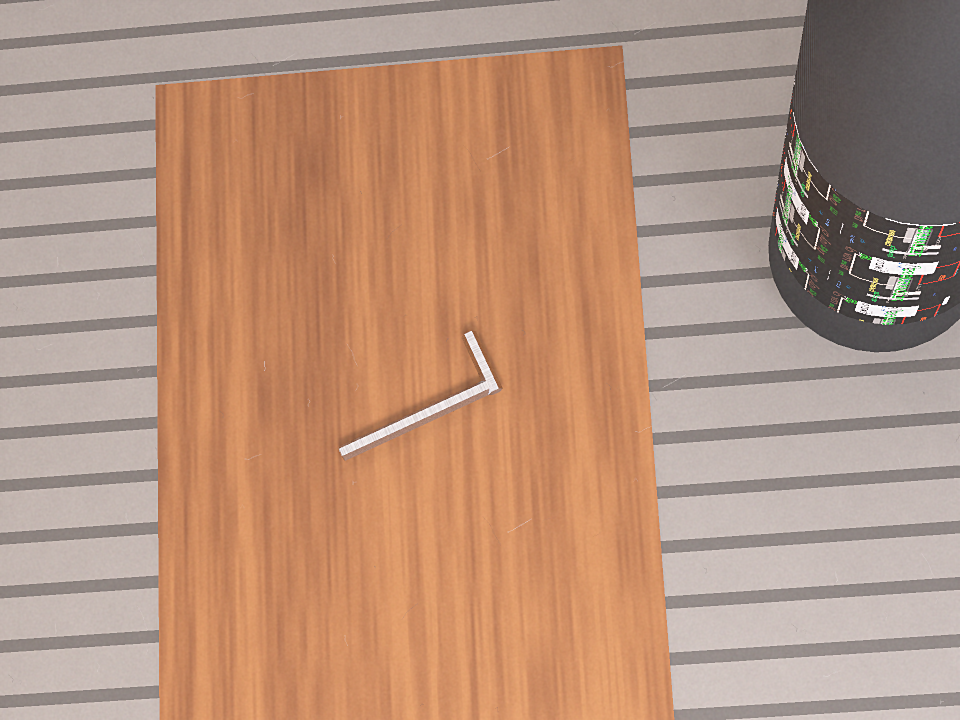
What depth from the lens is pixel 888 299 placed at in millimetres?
712

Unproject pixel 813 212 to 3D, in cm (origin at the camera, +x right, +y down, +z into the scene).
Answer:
(11.6, -5.1, 67.3)

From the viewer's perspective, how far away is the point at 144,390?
80.4 cm

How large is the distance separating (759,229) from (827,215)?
0.136 metres

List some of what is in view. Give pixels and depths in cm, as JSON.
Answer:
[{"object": "hex key", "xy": [436, 408], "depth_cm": 78.4}]

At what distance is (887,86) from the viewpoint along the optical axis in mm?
554

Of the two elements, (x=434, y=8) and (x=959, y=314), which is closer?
(x=959, y=314)

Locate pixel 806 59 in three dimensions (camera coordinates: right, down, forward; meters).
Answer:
(0.101, -0.093, 0.596)

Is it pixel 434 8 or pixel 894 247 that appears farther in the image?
pixel 434 8

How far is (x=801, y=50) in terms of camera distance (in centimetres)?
60.9

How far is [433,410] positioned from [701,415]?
0.108 metres

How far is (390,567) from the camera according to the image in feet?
2.541

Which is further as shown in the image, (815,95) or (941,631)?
(941,631)

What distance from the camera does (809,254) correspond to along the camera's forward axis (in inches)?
28.03

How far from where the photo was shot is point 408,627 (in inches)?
30.22

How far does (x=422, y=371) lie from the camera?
795 mm

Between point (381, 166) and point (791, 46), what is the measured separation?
0.181m

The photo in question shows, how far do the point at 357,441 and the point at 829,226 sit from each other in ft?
0.721
